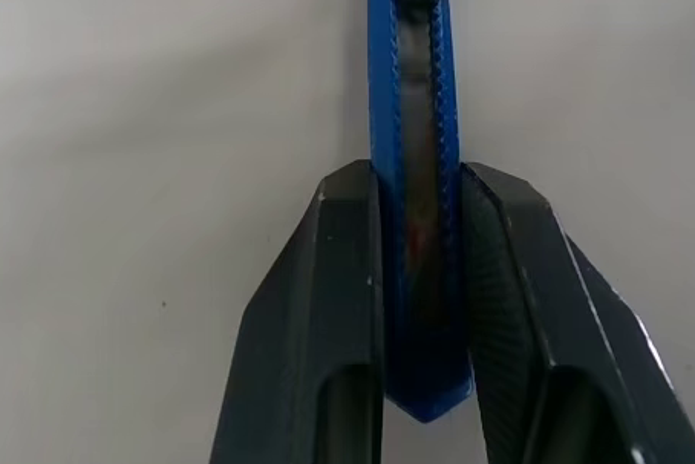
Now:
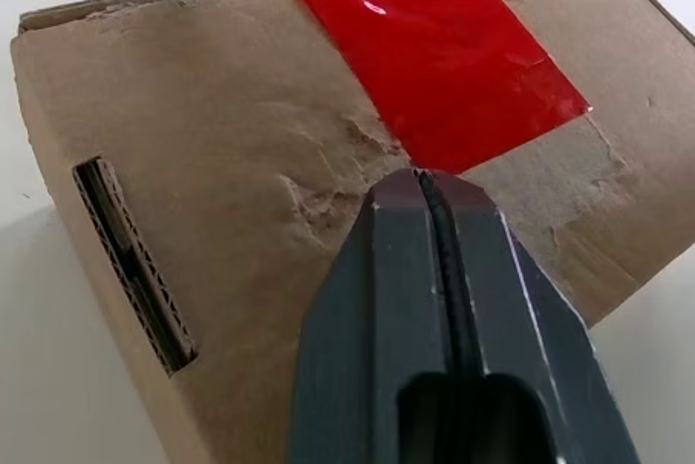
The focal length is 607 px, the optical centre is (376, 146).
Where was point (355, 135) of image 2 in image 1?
out of view
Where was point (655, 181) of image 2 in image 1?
out of view
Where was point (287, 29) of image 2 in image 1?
out of view
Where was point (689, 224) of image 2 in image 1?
out of view
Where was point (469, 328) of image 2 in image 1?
on the gripper
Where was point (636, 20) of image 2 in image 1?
out of view
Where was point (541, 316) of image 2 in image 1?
on the gripper
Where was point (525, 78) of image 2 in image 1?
out of view
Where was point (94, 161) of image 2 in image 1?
out of view
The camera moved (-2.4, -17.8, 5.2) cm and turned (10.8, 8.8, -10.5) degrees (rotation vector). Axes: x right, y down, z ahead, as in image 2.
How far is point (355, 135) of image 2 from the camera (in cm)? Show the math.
Same point in image 1: out of view, so can't triangulate
Depth by eye ≈ 11.5 cm
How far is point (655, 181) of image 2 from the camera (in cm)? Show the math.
Same point in image 1: out of view, so can't triangulate
Depth by eye ≈ 12.7 cm
